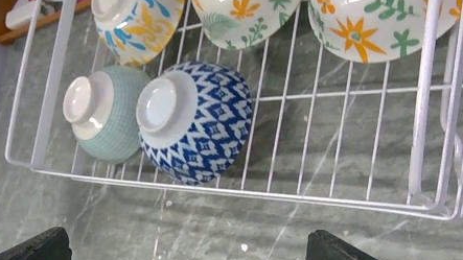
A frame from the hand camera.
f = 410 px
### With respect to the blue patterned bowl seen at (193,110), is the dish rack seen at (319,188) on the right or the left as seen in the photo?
right

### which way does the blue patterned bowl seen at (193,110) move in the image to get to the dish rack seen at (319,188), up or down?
down

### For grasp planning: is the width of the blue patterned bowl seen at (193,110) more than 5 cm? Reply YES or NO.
YES

